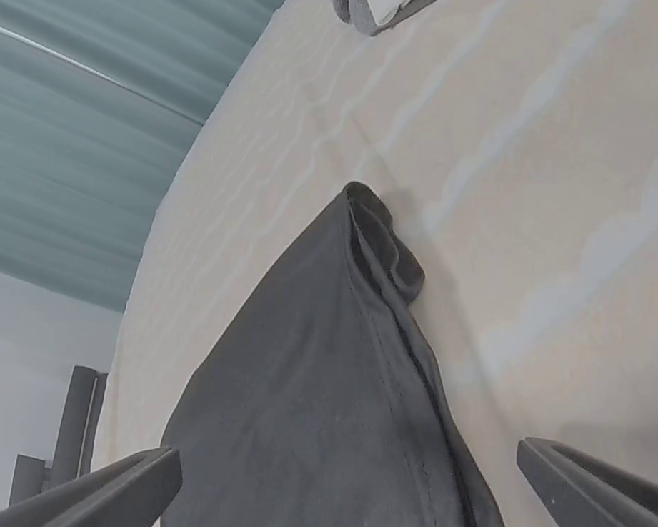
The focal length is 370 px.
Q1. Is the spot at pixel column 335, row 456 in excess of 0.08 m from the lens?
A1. Yes.

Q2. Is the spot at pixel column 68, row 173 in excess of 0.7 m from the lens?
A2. Yes.

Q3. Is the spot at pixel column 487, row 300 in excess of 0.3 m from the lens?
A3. No.

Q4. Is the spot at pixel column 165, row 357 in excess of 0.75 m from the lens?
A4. No.

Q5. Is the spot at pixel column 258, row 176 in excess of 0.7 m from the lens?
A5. No.

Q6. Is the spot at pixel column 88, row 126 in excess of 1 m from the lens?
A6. Yes.

